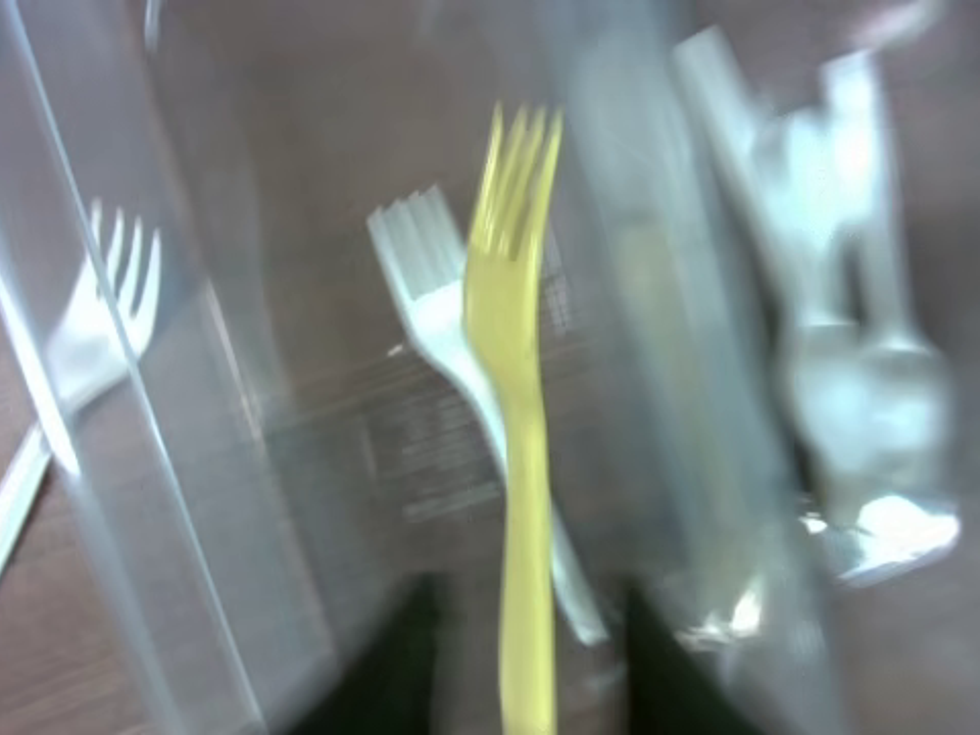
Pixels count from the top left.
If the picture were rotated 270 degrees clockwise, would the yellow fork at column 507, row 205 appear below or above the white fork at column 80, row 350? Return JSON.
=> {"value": "above"}
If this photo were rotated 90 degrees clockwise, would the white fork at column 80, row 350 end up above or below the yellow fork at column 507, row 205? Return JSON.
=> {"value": "above"}
